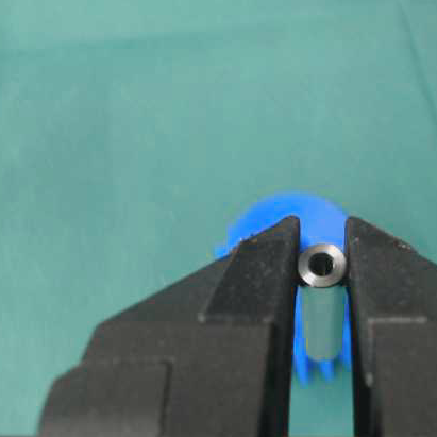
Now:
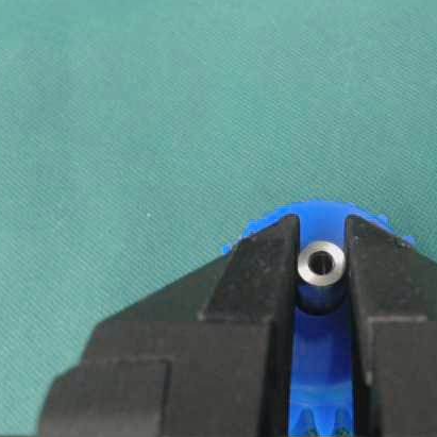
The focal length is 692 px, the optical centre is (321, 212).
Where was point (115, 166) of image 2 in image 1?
[145, 180]
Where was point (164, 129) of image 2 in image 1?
[182, 153]
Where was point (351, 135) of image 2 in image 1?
[323, 159]
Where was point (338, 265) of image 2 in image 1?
moved
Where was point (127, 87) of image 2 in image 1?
[154, 123]
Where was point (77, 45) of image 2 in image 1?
[115, 91]
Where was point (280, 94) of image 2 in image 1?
[270, 128]
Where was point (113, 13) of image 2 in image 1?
[143, 67]
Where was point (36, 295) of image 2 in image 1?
[88, 272]
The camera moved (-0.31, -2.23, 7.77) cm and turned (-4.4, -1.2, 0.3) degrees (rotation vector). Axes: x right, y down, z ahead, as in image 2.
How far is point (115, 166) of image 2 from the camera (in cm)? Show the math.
In image 1: (145, 180)
Lens distortion: small
Corrected for the turn = (145, 180) rotated by (4.4, 1.2, -0.3) degrees = (159, 128)
Disparity in x = 159 - 115 = 44 px
Pixels from centre = 159 - 321 = -162 px
Depth = (focal length × move right - pixels from centre × move ahead) / disparity = (692 × (-0.31) - (-162) × 7.77) / 44 = (-214.52 - (-1258.74)) / 44 = 1044.22 / 44 = 23.7 cm
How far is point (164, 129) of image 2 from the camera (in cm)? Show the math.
In image 1: (182, 153)
Lens distortion: small
Corrected for the turn = (182, 153) rotated by (4.4, 1.2, -0.3) degrees = (195, 100)
Disparity in x = 195 - 164 = 31 px
Pixels from centre = 195 - 321 = -126 px
Depth = (focal length × move right - pixels from centre × move ahead) / disparity = (692 × (-0.31) - (-126) × 7.77) / 31 = (-214.52 - (-979.02)) / 31 = 764.5 / 31 = 24.7 cm
